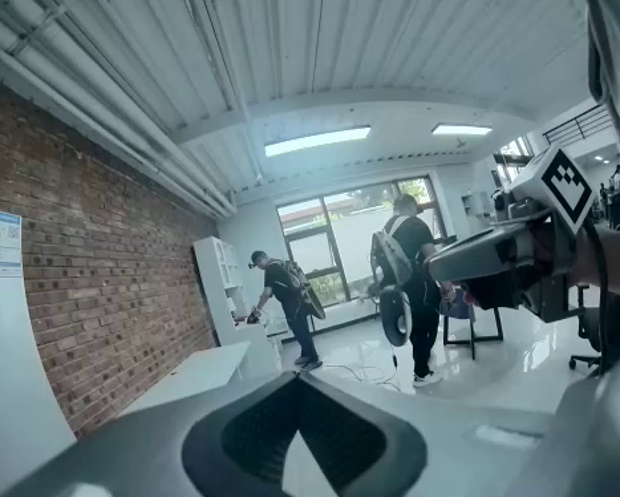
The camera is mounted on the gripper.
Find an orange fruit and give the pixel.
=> I can't tell, because I don't see any orange fruit.
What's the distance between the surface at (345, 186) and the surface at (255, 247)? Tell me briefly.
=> Around 2.02 metres.
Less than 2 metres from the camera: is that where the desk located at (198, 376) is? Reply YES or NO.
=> YES
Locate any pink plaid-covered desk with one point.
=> This photo doesn't show any pink plaid-covered desk.
